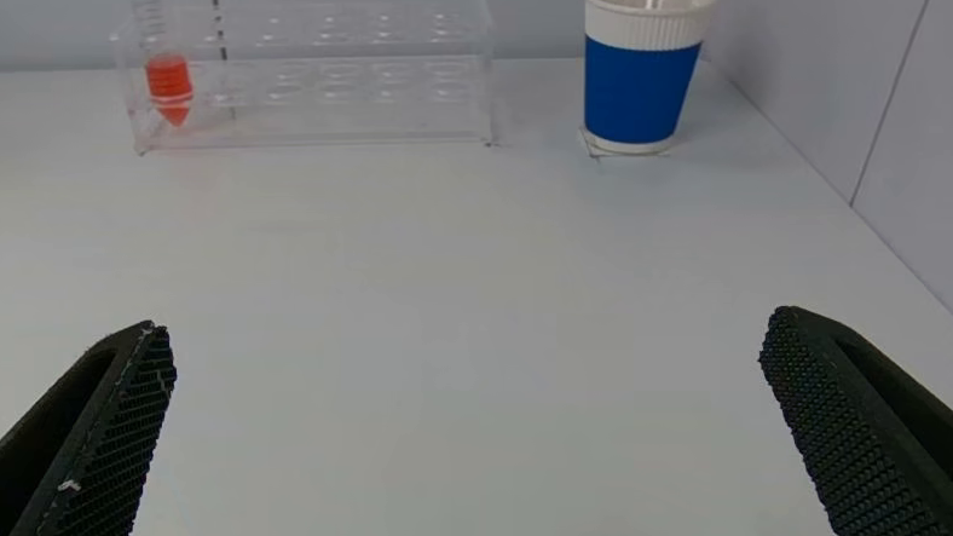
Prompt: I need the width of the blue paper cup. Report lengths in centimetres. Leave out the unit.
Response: 6.4

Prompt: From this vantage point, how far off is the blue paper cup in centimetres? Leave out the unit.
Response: 45.0

